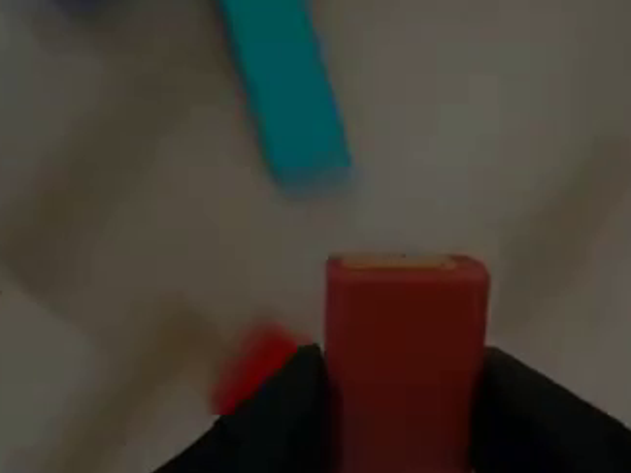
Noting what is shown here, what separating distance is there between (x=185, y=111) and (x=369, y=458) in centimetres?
14.1

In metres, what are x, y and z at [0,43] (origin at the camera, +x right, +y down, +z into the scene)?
(-0.094, -0.058, 0.196)

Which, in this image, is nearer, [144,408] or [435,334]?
[435,334]

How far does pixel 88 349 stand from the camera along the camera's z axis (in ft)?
0.648

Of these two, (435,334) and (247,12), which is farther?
(247,12)

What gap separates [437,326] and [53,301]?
0.146 metres

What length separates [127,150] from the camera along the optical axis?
0.200 metres

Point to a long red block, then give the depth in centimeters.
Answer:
(400,394), 9.0 centimeters

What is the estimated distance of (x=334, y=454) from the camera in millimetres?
91

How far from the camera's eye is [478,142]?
0.701 feet

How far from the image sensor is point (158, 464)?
199 mm

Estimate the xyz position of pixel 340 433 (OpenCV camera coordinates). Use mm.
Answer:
(4, 29, 90)

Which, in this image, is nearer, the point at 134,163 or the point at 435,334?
the point at 435,334

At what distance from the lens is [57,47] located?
7.81 inches

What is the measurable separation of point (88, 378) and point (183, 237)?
5.3 centimetres

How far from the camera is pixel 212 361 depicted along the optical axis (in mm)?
202

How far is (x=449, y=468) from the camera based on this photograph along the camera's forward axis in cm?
9.6

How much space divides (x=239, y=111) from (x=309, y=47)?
0.030 meters
